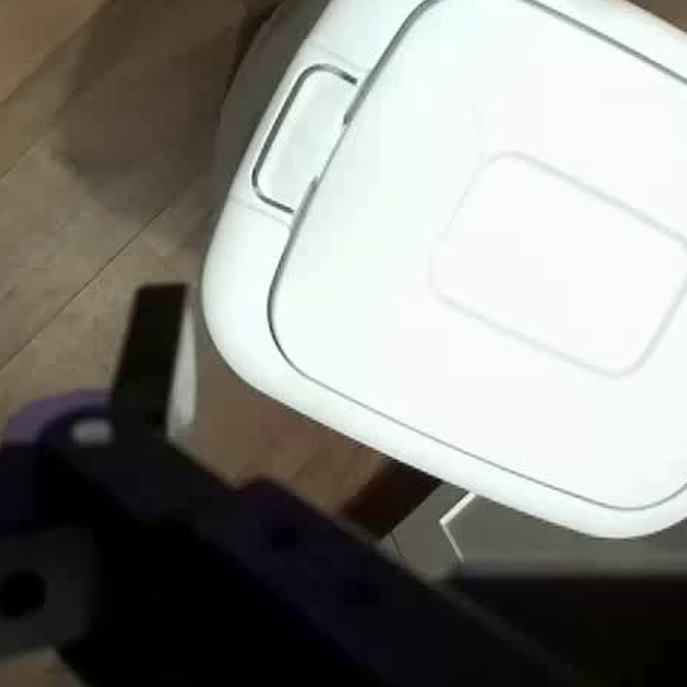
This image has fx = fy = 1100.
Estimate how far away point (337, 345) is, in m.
0.645
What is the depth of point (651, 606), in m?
0.093
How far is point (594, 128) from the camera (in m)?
0.654
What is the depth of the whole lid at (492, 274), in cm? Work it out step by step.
Real size ≈ 30.8 cm
Endpoints: (400, 460), (628, 3)
Size in the image = sqrt((628 - 400)^2 + (460 - 3)^2) = 511 px
Distance = focal length * real size / size in the image = 1100 * 30.8 / 511 = 66.3 cm
